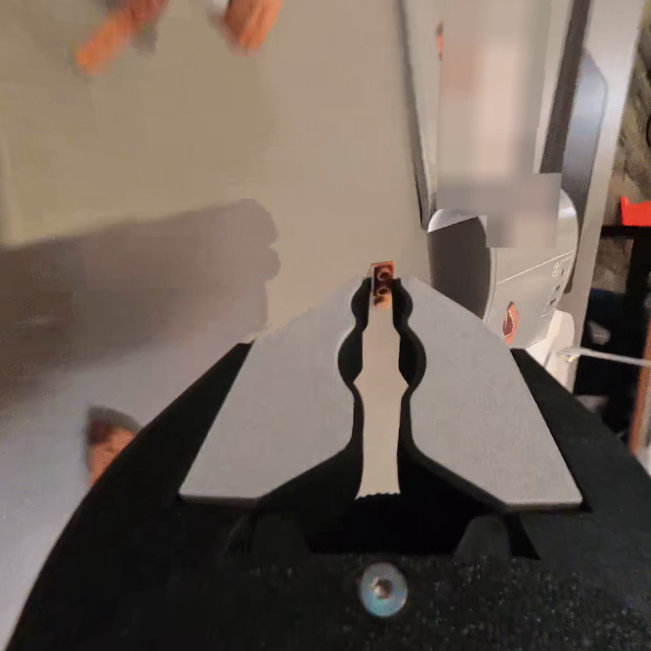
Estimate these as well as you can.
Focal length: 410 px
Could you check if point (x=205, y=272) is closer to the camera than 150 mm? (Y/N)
N

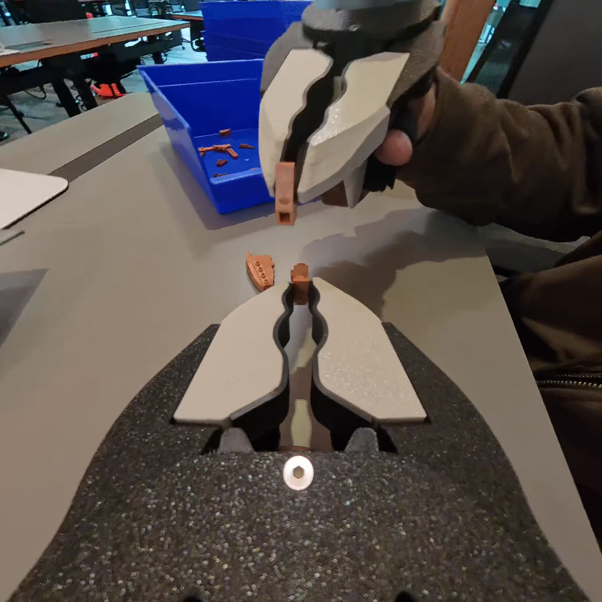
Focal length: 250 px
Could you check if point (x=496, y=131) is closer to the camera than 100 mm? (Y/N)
N

